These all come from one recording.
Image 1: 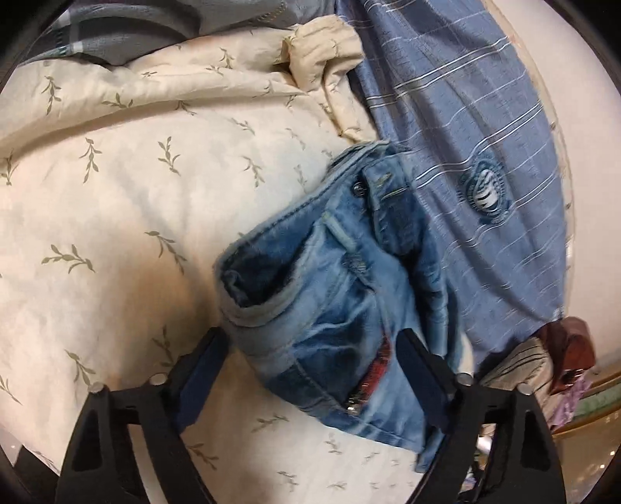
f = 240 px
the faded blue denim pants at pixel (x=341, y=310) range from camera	6 inches
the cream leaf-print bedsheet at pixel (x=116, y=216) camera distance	3 inches
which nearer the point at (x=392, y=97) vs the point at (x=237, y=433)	the point at (x=237, y=433)
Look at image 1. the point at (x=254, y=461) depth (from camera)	4 inches
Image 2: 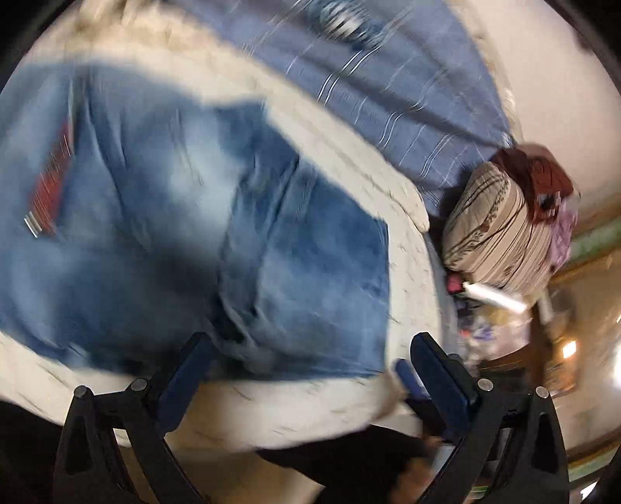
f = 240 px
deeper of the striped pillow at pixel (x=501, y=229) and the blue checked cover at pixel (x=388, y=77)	the striped pillow
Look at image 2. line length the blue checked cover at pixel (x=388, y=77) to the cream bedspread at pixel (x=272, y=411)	21 inches
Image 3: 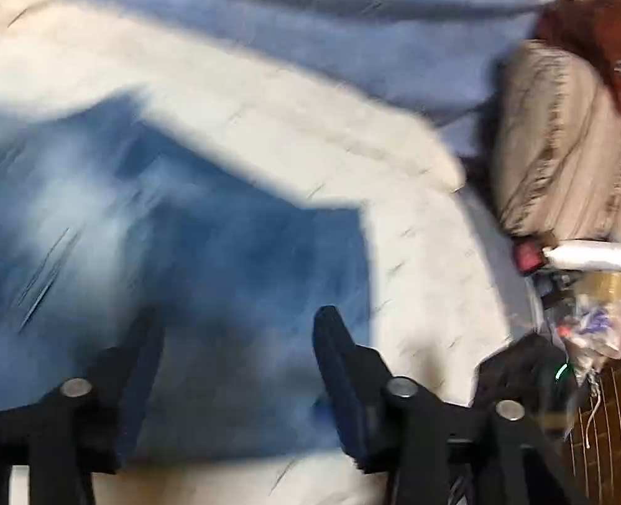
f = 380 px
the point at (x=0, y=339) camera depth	5 inches
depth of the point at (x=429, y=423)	3 inches
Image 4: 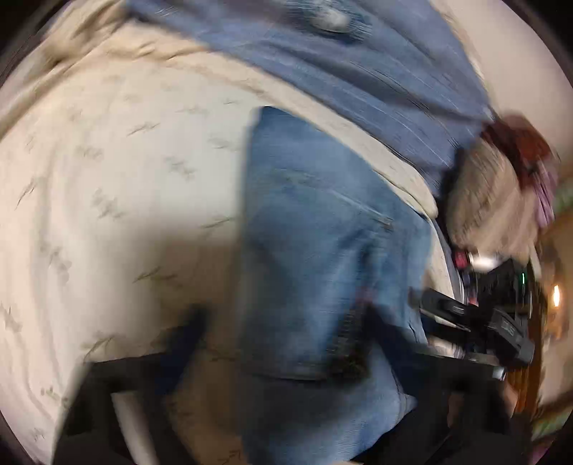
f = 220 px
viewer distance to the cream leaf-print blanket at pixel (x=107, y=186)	4 inches
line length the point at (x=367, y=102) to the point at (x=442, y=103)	9 inches
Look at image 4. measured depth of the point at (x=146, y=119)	5 inches
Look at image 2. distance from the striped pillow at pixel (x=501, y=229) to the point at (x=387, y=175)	14 inches
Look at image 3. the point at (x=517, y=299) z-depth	20 inches
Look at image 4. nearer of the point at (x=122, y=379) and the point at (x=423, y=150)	the point at (x=122, y=379)
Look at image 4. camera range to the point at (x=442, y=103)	13 inches
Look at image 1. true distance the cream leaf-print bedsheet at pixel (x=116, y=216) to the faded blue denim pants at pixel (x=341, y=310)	5 inches
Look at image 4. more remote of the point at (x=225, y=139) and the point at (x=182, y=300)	the point at (x=225, y=139)
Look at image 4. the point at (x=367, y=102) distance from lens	13 inches
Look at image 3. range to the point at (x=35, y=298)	6 inches
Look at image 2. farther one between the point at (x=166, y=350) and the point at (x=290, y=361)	the point at (x=290, y=361)
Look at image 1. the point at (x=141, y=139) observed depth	4 inches
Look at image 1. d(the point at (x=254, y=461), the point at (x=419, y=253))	9 inches
